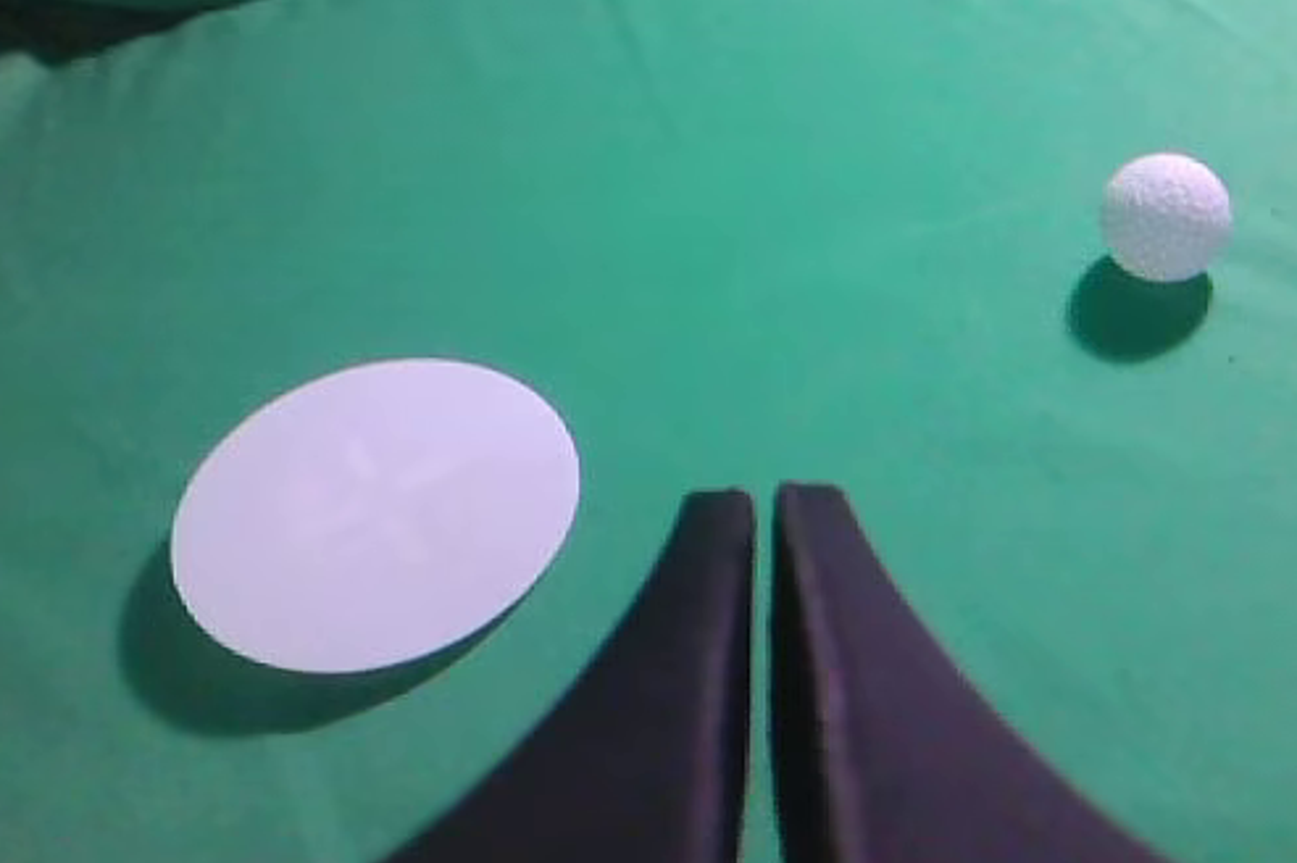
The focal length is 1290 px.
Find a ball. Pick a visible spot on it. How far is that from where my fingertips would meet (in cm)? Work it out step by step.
Where the fingertips would meet: at (770, 586), depth ≈ 12.0 cm
Ball: at (1169, 217), depth ≈ 39.7 cm
Ahead = object depth − fingertip depth = 39.7 − 12.0 = 27.7 cm
Right of the fingertips ≈ 12.7 cm
Down from the fingertips ≈ -4.0 cm
Total distance = √(ahead² + right² + down²) = √(27.7² + 12.7² + (-4.0)²) = 30.7 cm
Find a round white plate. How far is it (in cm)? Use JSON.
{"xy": [395, 498], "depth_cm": 39.2}
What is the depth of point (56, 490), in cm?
42.7
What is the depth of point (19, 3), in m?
0.685
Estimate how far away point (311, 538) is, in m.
0.383
